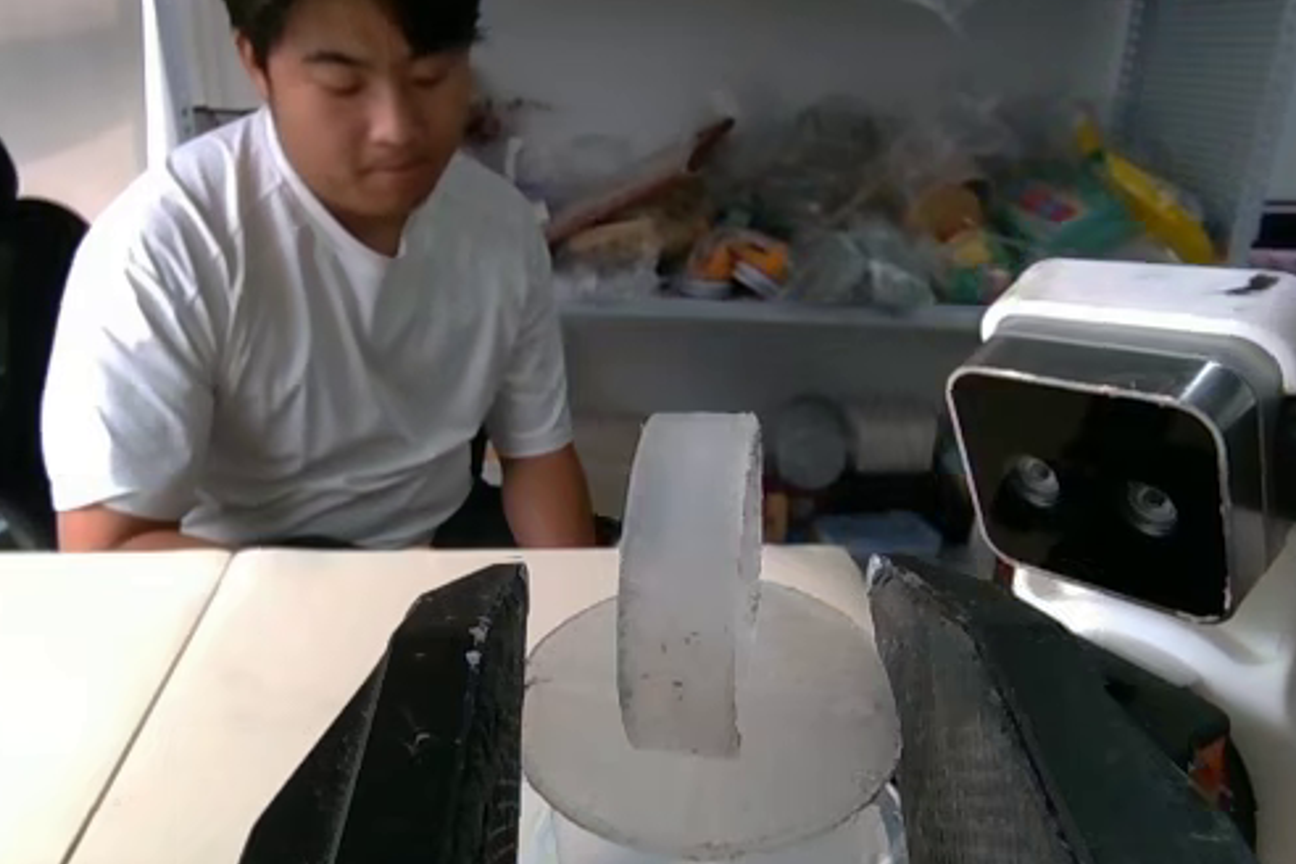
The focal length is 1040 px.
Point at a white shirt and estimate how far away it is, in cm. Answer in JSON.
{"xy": [262, 378], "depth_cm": 88.0}
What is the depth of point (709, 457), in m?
0.100
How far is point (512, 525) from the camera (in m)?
1.145
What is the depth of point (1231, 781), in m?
0.153
